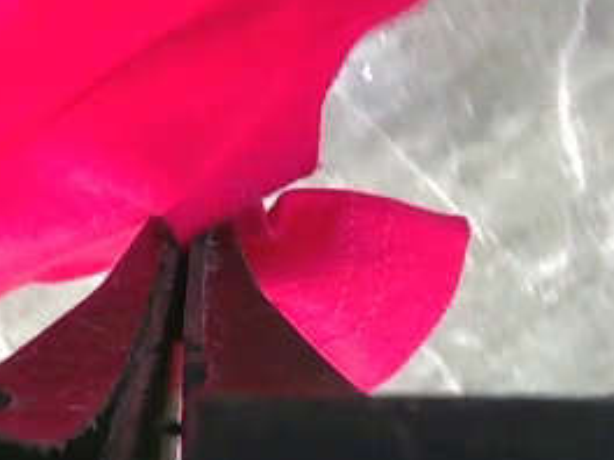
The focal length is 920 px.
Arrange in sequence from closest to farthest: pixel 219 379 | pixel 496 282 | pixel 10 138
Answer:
pixel 219 379 → pixel 10 138 → pixel 496 282

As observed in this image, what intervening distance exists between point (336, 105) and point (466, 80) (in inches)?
1.52

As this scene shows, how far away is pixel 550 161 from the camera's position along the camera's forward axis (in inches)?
10.97

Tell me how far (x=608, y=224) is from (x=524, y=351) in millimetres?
57

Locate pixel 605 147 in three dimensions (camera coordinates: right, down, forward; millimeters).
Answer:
(87, -25, 274)

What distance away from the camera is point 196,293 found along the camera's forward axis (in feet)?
0.351

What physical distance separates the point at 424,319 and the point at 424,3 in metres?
0.116

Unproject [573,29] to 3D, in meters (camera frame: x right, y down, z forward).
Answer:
(0.073, -0.056, 0.254)

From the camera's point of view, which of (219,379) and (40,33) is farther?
(40,33)

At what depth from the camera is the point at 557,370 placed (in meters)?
0.325

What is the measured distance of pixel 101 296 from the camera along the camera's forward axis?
105 mm

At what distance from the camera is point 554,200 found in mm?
287

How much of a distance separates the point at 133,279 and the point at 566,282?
8.61 inches

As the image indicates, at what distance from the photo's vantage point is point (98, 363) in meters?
0.086

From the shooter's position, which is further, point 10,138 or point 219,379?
point 10,138

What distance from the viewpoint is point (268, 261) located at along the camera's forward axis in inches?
5.87

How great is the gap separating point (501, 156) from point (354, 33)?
0.059m

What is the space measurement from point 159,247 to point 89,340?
0.112ft

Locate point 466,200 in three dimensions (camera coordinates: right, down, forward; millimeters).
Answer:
(49, -10, 289)

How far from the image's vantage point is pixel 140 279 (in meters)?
0.111

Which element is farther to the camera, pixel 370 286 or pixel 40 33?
pixel 40 33

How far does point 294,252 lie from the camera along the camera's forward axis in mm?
151

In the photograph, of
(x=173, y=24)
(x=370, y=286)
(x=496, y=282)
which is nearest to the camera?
(x=370, y=286)
